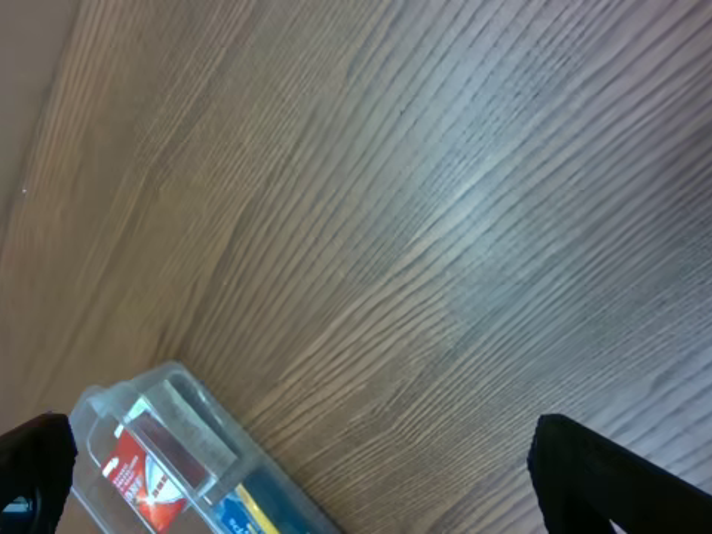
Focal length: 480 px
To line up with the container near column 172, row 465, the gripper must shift left.
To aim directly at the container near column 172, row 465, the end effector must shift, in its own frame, down.
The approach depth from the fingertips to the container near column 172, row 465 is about 0.24 metres.
